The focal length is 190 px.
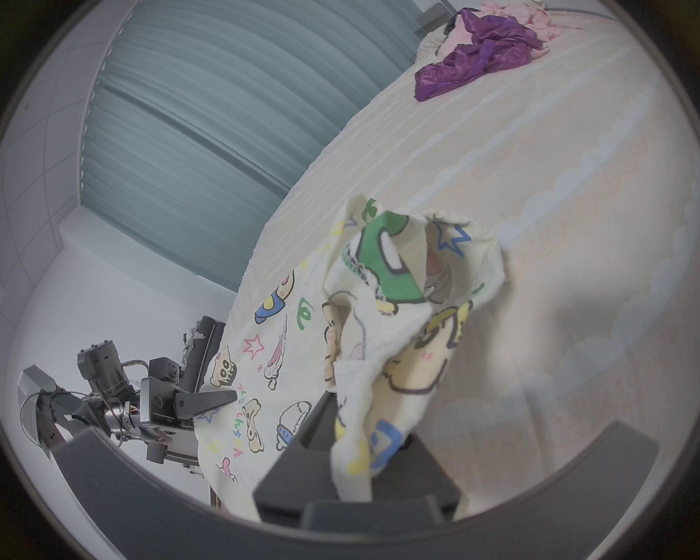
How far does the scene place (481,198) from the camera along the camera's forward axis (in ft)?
0.341

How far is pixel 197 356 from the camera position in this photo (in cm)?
156.7

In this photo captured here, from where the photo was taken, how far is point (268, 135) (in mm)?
1087

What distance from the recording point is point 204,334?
173.2 centimetres

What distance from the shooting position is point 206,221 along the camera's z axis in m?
1.494

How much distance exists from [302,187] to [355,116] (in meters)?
0.542

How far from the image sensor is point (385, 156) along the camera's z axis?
0.248 m

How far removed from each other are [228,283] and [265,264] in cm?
199.2

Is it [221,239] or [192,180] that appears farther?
[221,239]

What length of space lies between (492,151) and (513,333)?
13.8cm

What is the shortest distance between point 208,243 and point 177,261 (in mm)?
613

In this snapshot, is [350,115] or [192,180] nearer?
[350,115]

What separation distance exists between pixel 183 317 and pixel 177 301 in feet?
0.874

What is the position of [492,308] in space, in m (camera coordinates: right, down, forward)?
(0.068, 0.013, 0.077)

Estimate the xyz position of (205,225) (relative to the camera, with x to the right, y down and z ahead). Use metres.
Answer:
(-1.395, -0.532, 1.515)

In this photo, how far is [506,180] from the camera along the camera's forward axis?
0.303 feet

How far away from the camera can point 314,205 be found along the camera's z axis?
0.422 m

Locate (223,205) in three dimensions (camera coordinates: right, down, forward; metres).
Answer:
(-1.112, -0.662, 1.412)

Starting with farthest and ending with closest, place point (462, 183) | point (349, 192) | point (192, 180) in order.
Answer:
point (192, 180) → point (349, 192) → point (462, 183)

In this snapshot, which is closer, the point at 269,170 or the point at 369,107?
the point at 369,107

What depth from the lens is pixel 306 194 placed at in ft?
1.883

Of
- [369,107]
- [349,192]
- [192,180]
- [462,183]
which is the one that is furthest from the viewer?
[192,180]

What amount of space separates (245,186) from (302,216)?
1.285 m
